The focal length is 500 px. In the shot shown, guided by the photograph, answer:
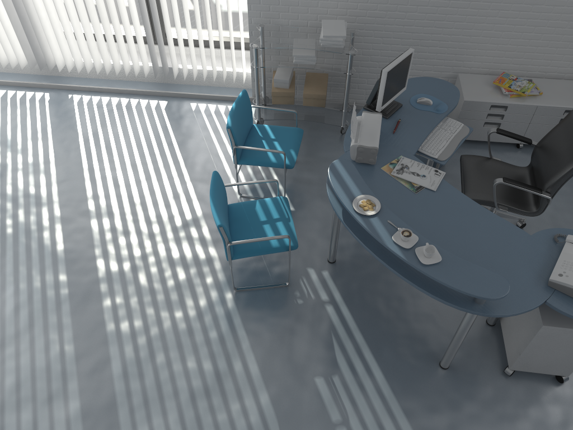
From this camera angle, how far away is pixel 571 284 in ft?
8.35

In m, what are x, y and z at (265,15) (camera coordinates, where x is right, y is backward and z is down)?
(-0.18, -4.36, -1.75)

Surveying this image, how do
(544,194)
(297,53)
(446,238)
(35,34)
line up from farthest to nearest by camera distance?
(35,34) > (297,53) > (544,194) > (446,238)

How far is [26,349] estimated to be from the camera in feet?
10.5

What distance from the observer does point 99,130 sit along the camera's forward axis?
469 cm

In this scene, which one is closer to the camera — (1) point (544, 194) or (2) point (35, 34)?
(1) point (544, 194)

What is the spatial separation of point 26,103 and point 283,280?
132 inches

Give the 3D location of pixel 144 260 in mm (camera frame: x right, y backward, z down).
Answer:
(-1054, -3673, 338)

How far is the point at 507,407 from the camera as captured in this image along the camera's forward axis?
296 centimetres

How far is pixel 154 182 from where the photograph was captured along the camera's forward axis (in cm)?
423

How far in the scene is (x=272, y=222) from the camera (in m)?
3.40

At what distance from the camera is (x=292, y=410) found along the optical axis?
9.64 feet

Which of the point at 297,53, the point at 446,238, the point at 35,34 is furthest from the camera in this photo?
the point at 35,34

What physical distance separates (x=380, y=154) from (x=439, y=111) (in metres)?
0.68

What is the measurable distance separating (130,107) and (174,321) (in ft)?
8.29

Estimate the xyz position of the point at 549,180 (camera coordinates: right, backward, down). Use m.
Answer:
(1.76, -3.32, -0.23)

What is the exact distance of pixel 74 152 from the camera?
4.48 m

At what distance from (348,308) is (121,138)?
2.68m

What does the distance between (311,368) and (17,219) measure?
8.57 feet

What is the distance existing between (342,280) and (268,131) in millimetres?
1361

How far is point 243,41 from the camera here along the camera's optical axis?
4707 millimetres

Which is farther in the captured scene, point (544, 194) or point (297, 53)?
point (297, 53)

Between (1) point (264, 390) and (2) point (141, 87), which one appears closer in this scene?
(1) point (264, 390)
